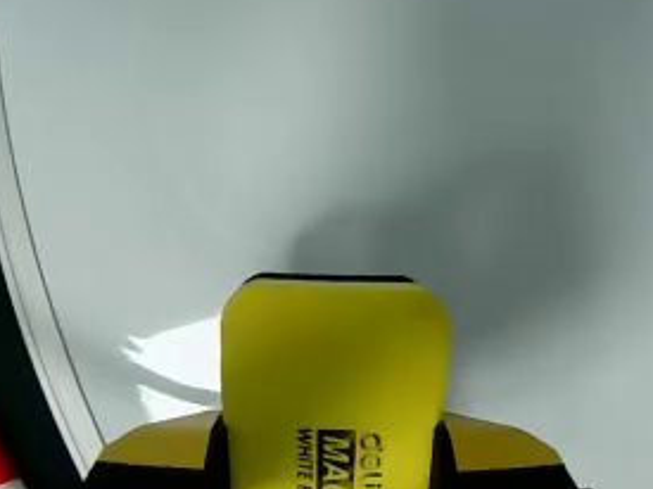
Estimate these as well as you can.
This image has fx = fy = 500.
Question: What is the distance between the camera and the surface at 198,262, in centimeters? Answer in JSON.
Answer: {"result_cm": 15.8}

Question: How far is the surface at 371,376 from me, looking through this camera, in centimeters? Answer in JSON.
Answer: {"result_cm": 9.4}

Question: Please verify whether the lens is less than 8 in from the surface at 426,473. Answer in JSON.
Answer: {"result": true}

